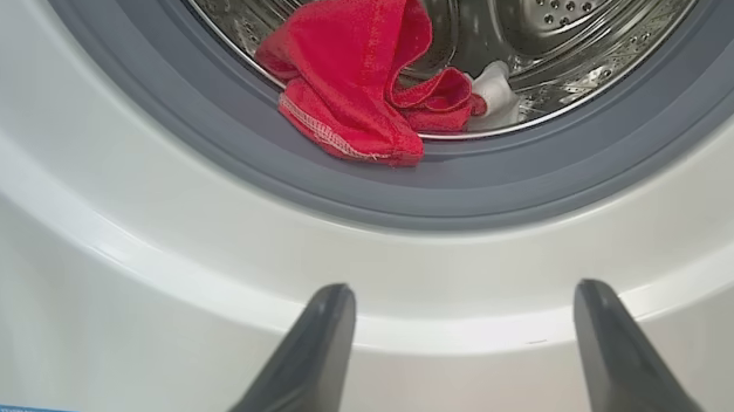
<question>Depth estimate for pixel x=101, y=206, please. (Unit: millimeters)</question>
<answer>Estimated at 307 mm.</answer>
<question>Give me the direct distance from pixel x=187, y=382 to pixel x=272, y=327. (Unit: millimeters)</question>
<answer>Best guess: 83 mm.</answer>
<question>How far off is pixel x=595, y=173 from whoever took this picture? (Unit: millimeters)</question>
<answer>Maybe 256 mm.</answer>
